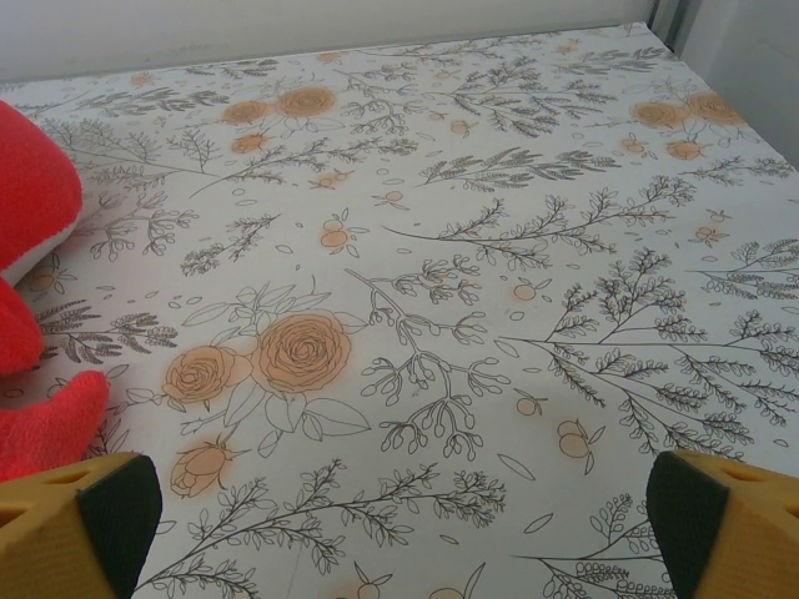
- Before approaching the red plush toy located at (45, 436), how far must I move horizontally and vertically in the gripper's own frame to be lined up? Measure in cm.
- left by 11.3 cm / down by 3.5 cm
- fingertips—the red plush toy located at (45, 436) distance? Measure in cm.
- 12.8 cm
